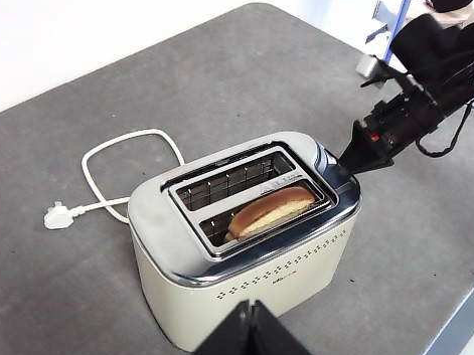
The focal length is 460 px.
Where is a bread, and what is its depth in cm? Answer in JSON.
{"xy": [284, 204], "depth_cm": 47.6}
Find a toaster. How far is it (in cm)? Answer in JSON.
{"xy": [196, 273], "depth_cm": 42.6}
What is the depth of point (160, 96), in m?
0.88
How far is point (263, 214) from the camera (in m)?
0.46
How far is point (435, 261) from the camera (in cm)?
68.3
